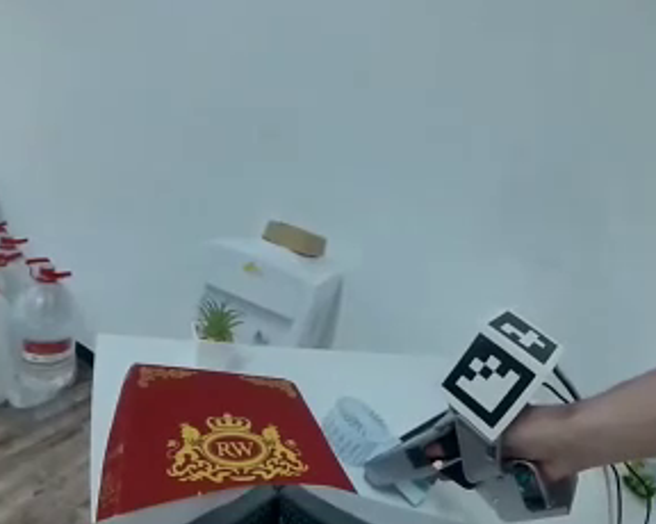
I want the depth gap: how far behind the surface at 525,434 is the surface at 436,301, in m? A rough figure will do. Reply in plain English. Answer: The camera's distance to the surface at 436,301 is greater than its distance to the surface at 525,434 by 0.75 meters.
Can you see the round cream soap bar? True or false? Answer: False
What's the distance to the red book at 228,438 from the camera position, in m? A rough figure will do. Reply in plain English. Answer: Seen from the camera, the red book at 228,438 lies at a depth of 0.24 meters.
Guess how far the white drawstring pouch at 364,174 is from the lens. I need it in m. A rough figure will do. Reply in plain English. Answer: I don't see a white drawstring pouch.
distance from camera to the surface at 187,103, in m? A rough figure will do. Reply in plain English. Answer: The surface at 187,103 lies at roughly 1.13 meters from the camera.
